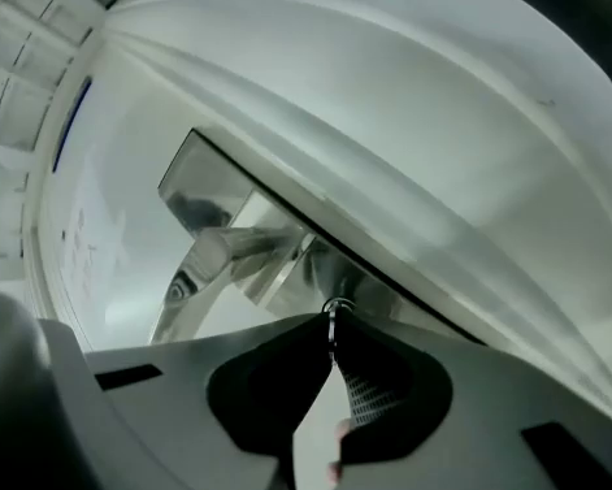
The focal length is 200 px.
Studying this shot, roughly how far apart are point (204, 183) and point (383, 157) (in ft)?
0.450

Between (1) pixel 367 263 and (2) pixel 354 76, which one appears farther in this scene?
(1) pixel 367 263

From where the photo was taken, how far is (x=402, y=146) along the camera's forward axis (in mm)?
83

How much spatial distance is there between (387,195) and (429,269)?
0.048 m

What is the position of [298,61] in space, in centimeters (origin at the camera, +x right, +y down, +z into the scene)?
(-0.9, -11.0, 9.0)

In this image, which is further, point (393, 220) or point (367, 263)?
point (367, 263)

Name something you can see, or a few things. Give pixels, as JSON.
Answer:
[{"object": "key", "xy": [334, 308]}]

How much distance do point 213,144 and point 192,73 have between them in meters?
0.069

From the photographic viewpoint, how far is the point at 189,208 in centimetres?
15.6

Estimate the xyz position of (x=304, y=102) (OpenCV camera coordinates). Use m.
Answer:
(-0.003, -0.082, 0.096)

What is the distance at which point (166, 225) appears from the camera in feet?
0.572

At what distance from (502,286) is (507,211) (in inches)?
1.83

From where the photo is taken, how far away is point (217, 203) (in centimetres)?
14.6

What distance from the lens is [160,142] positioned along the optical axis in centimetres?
17.0

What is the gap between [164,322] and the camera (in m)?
0.093

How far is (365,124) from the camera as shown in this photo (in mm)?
86

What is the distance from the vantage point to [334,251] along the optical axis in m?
0.123

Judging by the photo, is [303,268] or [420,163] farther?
[303,268]
